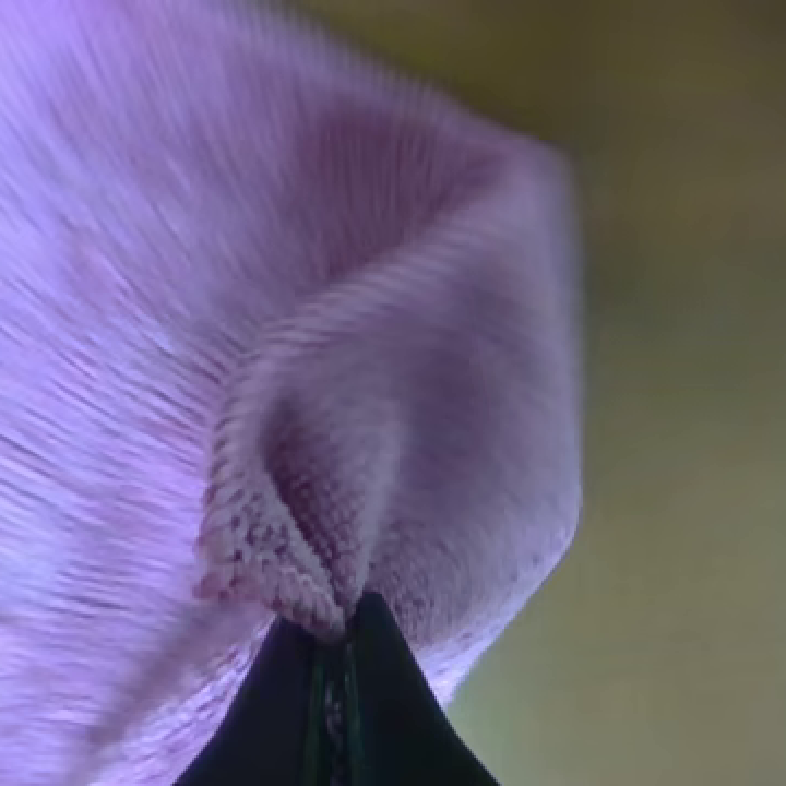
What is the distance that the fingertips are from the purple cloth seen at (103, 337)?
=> 9.1 centimeters
